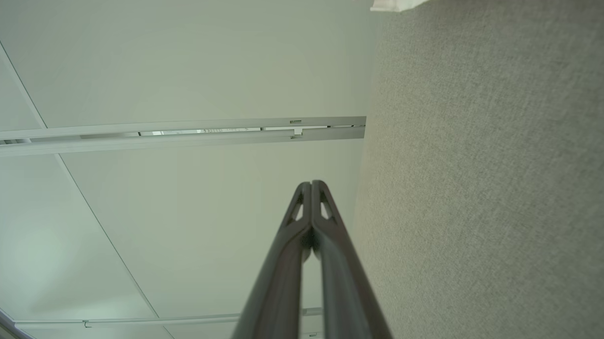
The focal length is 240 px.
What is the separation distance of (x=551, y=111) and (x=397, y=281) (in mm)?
251

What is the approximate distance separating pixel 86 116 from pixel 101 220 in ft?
1.211

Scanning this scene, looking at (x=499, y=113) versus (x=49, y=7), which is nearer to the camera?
(x=499, y=113)

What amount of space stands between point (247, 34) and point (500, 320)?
671mm

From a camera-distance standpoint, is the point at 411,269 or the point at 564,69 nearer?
the point at 564,69

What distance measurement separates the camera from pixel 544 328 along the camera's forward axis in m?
0.124

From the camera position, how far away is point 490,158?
154 mm

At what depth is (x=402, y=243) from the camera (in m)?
0.284

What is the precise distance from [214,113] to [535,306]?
27.62 inches

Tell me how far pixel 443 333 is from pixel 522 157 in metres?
0.172

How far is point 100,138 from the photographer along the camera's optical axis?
2.244ft

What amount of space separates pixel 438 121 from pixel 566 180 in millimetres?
108

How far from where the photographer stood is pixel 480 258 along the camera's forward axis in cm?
16.6

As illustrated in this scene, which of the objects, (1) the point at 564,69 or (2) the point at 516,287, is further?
(2) the point at 516,287

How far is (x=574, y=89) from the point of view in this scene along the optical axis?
0.344ft

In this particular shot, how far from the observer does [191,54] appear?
601 millimetres

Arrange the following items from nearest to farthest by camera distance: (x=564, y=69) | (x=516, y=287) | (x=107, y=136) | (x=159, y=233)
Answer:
(x=564, y=69) < (x=516, y=287) < (x=107, y=136) < (x=159, y=233)

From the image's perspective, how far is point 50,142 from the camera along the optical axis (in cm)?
67.4

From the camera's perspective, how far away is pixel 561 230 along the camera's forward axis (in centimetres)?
11.4

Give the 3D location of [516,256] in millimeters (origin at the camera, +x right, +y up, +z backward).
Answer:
(127, -51, -139)

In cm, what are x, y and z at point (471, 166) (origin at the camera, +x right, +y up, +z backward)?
(12.1, 0.2, -17.1)

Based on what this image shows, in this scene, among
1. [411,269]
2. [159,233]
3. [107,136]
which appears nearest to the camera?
[411,269]

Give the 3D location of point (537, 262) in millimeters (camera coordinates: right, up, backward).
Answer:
(128, -51, -126)
